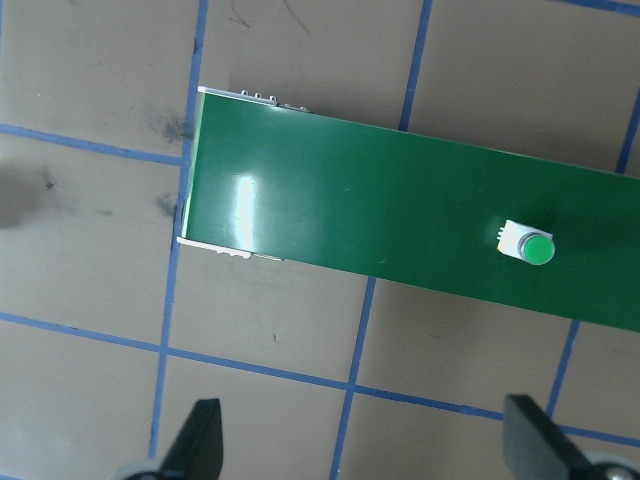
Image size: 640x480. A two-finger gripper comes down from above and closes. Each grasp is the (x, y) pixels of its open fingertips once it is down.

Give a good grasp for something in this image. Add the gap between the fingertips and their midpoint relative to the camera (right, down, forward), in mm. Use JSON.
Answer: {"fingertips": [[510, 266], [541, 216]], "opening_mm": 52, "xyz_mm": [182, 4, 421]}

